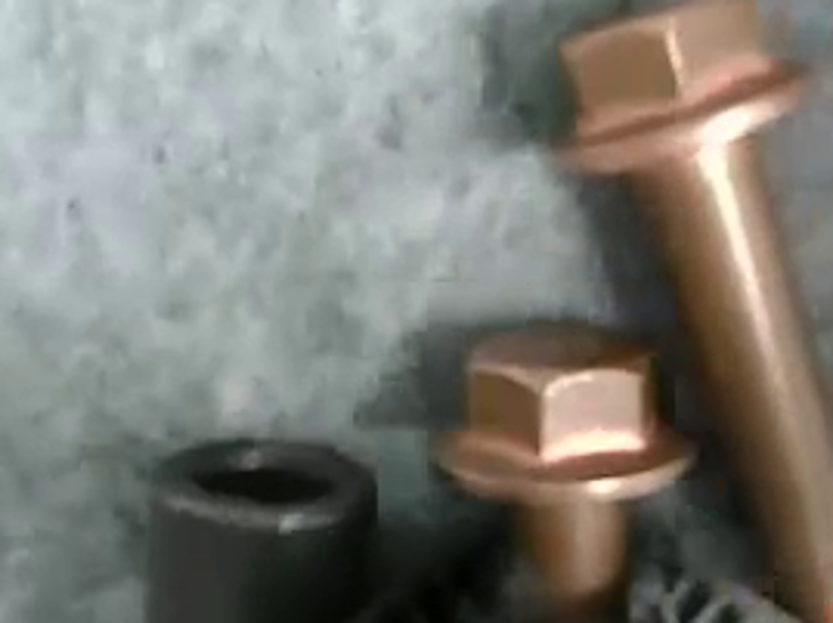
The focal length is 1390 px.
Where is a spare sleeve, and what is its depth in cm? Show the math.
Position in the image: (243, 565)
Endpoints: (147, 614), (339, 620)
Apparent size = √((339 − 147)² + (620 − 614)²) = 192 px
Real size ≈ 1.5 cm
Distance = focal length × real size / apparent size = 1390 × 1.5 / 192 = 10.9 cm
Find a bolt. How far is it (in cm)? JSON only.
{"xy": [565, 413], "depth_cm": 10.6}
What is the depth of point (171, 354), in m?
0.121
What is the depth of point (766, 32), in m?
0.112
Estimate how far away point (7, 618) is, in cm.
12.7
